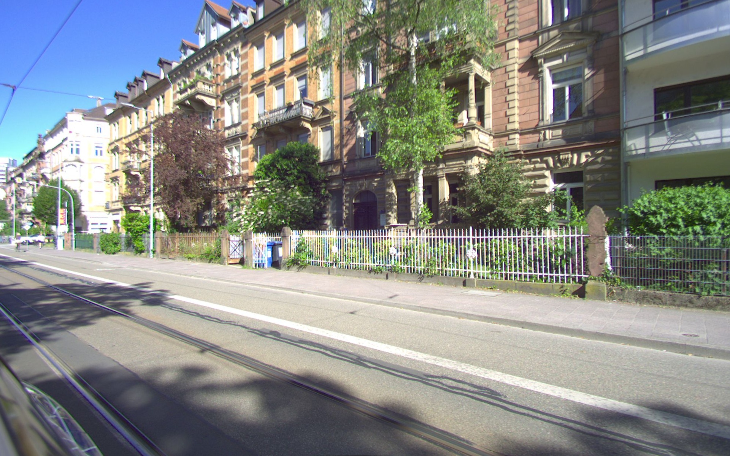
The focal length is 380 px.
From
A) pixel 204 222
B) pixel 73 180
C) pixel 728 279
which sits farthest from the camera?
pixel 73 180

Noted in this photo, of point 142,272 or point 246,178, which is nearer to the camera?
point 142,272

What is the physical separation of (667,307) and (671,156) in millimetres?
7189

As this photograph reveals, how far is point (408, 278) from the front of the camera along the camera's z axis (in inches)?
426

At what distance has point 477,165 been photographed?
13.1m

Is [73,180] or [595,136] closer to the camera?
[595,136]

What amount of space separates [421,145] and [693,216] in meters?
7.15

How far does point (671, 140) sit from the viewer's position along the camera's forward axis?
10.6 meters

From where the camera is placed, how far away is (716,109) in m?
9.90

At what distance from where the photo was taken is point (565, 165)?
13.5 m

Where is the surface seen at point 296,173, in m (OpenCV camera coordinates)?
(-3.45, -2.84, 20.74)

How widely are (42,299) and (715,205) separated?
52.2ft

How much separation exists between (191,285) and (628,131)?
554 inches

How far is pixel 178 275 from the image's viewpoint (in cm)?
1393

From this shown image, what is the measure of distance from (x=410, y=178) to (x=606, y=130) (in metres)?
6.92

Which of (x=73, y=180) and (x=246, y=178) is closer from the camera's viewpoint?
(x=246, y=178)

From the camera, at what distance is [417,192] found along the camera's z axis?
51.1 ft

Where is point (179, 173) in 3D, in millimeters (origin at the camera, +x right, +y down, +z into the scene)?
(-9545, -2754, 20123)

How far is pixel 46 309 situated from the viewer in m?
7.53

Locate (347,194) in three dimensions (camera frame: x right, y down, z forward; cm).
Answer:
(-63, -167, 2046)

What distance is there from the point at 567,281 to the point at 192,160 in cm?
1902

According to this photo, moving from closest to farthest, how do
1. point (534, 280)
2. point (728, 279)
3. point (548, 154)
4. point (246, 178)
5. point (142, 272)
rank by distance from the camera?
point (728, 279), point (534, 280), point (548, 154), point (142, 272), point (246, 178)

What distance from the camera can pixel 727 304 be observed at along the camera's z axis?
21.6 ft
